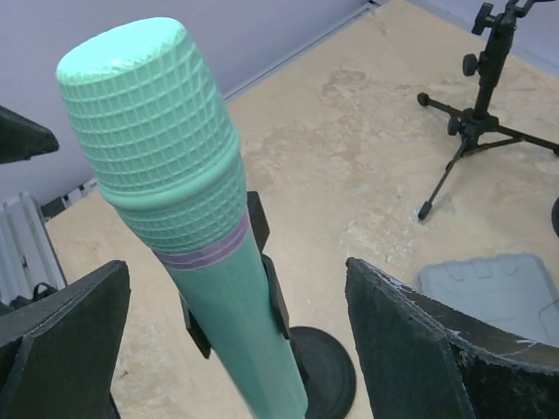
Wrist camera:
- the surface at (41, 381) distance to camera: 7.7cm.
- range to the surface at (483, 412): 6.9cm.
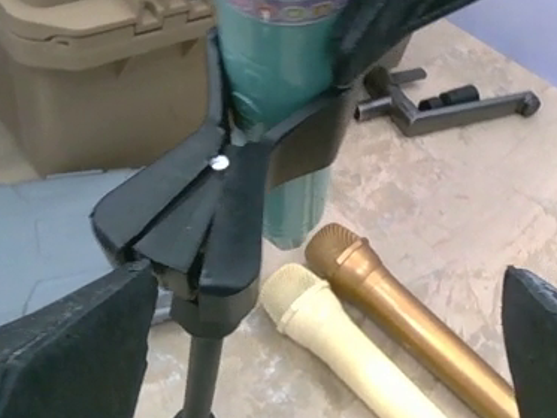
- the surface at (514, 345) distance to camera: 13.2cm.
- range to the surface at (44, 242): 45.0cm.
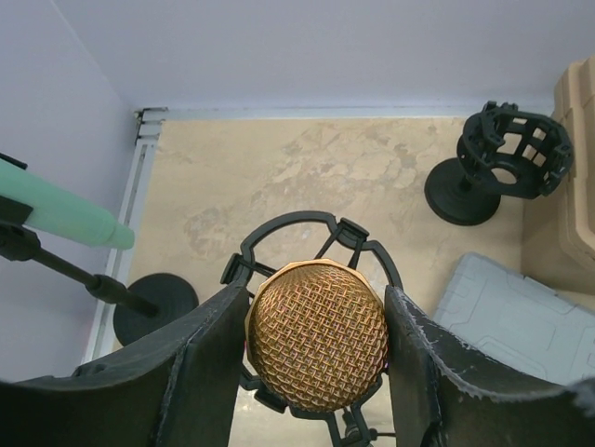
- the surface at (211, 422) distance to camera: 10.1cm.
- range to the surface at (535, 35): 51.2cm.
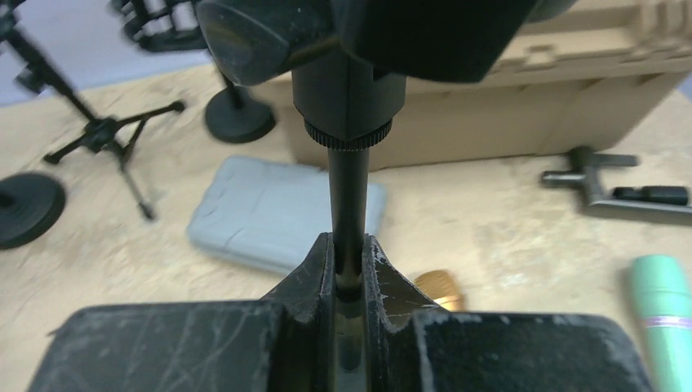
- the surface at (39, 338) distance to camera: 36.5cm.
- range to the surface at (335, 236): 12.0cm.
